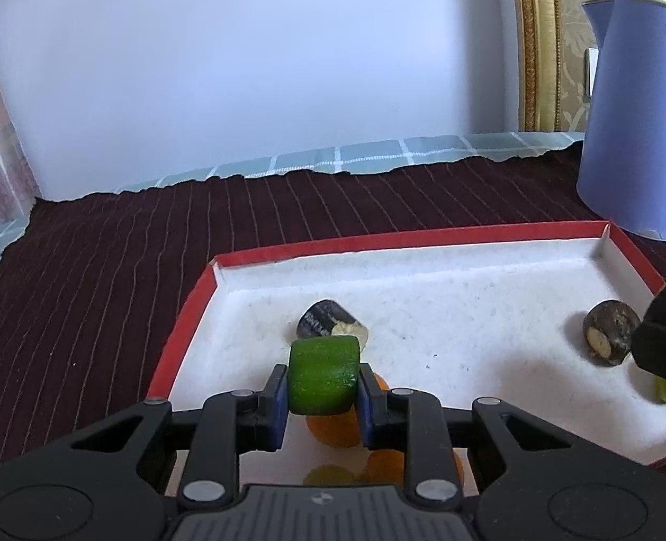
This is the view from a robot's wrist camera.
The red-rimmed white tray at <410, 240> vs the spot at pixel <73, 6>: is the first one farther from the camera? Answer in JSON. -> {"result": false}
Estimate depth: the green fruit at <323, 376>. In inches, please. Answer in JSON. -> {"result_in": 5.2}
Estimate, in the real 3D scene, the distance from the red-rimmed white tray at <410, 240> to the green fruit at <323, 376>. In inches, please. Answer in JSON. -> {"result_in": 6.4}
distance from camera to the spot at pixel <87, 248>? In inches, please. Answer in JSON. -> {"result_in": 16.1}
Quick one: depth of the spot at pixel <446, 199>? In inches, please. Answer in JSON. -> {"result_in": 14.9}
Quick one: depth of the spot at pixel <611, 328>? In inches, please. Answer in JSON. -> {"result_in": 7.5}
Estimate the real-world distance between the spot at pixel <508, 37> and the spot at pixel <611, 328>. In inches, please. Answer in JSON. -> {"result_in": 24.3}
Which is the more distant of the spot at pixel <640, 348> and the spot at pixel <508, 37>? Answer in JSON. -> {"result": "spot at pixel <508, 37>"}
